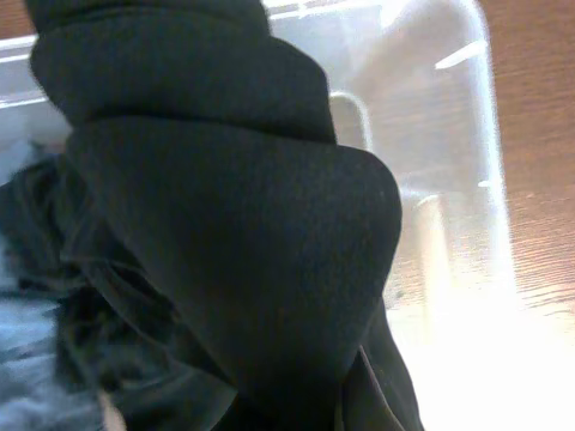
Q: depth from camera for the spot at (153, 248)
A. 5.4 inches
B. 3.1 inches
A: B
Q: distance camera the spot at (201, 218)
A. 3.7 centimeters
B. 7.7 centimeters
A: B
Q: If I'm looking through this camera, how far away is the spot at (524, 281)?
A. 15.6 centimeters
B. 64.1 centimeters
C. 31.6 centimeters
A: C
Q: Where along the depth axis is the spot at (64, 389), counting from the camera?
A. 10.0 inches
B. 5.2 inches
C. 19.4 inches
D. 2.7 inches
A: A
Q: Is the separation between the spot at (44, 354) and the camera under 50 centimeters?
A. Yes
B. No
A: A
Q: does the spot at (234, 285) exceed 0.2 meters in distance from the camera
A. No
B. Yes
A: A
